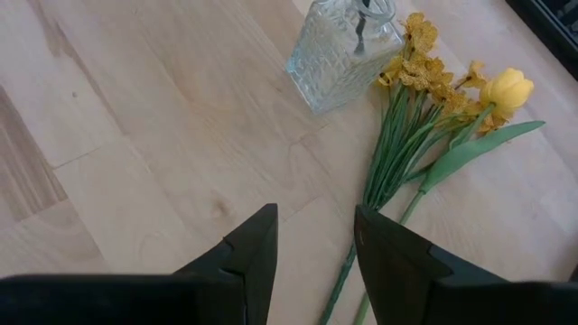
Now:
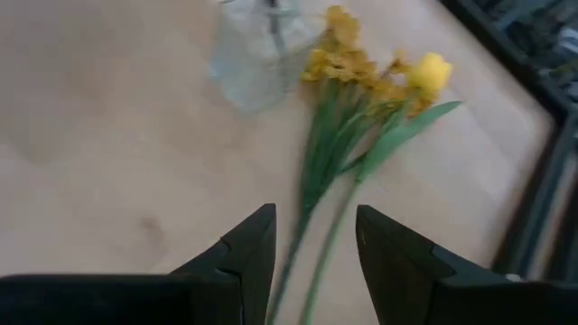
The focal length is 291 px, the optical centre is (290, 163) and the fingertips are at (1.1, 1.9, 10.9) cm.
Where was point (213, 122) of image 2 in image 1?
[285, 117]
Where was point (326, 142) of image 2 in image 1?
[393, 149]
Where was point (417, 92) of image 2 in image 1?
[491, 108]
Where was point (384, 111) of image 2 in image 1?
[454, 124]
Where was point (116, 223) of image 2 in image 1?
[191, 201]
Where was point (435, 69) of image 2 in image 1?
[515, 87]
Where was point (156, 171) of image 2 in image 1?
[229, 158]
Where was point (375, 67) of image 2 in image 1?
[451, 78]
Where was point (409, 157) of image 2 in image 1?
[477, 174]
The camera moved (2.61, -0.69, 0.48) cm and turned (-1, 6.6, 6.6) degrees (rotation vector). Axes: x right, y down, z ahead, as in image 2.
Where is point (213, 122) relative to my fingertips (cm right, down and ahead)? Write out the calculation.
Same point in image 1: (285, 117)
Lens distortion: small
Without the rotation = (285, 117) rotated by (1, -6.6, -6.6) degrees = (246, 114)
Parallax in x = 246 - 213 = 33 px
Pixels from centre = 246 - 290 = -44 px
Depth = (focal length * move right - pixels from centre * move ahead) / parallax = (291 * 2.61 - (-44) * 0.48) / 33 = (759.51 - (-21.12)) / 33 = 780.63 / 33 = 23.7 cm
Right of the camera = (x - centre x) * depth / focal length = (213 - 290) * 23.7 / 291 = -6.3 cm
Down from the camera = (y - centre y) * depth / focal length = (122 - 163) * 23.7 / 291 = -3.3 cm
Offset = (right, down, depth) - fingertips = (-6.3, -3.3, 23.7) - (1.1, 1.9, 10.9) = (-7.4, -5.2, 12.8) cm
Between the fingers? no
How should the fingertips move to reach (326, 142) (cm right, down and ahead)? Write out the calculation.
Same point in image 1: (393, 149)
Lens distortion: small
Without the rotation = (393, 149) rotated by (1, -6.6, -6.6) degrees = (354, 135)
Parallax in x = 354 - 326 = 28 px
Pixels from centre = 354 - 290 = 64 px
Depth = (focal length * move right - pixels from centre * move ahead) / parallax = (291 * 2.61 - 64 * 0.48) / 28 = (759.51 - 30.72) / 28 = 728.79 / 28 = 26.0 cm
Right of the camera = (x - centre x) * depth / focal length = (326 - 290) * 26.0 / 291 = 3.2 cm
Down from the camera = (y - centre y) * depth / focal length = (142 - 163) * 26.0 / 291 = -1.9 cm
Offset = (right, down, depth) - fingertips = (3.2, -1.9, 26.0) - (1.1, 1.9, 10.9) = (2.1, -3.8, 15.1) cm
Between the fingers? no
